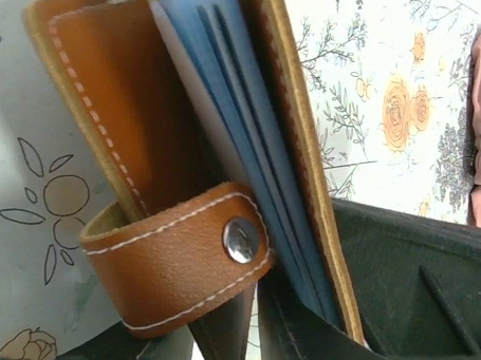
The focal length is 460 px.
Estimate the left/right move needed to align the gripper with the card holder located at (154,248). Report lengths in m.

Left by 0.012 m

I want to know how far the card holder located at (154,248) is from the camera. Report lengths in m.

0.082 m

